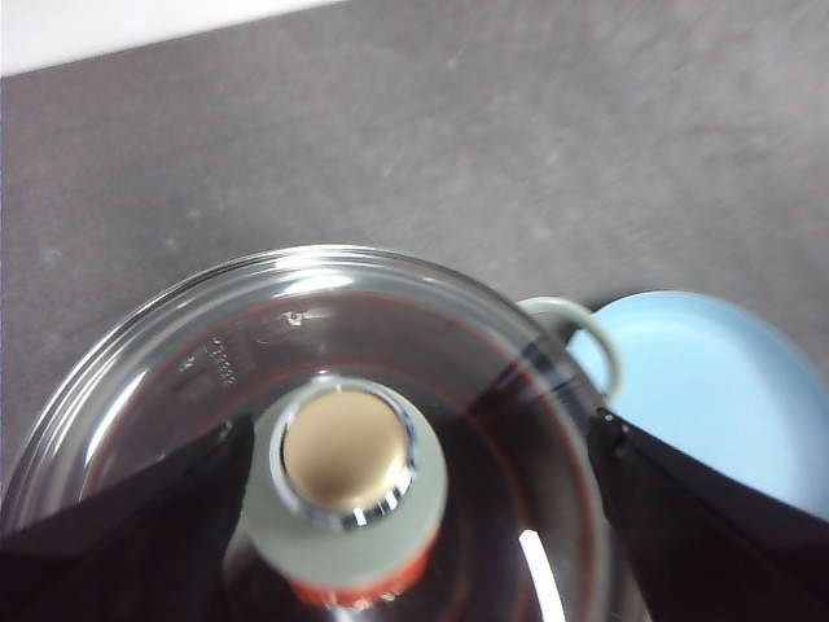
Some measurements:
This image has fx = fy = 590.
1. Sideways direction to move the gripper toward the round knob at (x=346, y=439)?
left
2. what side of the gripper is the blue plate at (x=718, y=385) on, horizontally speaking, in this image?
right
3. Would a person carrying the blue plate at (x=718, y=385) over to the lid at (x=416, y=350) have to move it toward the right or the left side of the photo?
left
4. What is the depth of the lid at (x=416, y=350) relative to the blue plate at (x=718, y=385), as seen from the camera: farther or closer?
closer
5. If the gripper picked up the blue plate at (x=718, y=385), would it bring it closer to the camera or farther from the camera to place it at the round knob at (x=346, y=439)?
closer
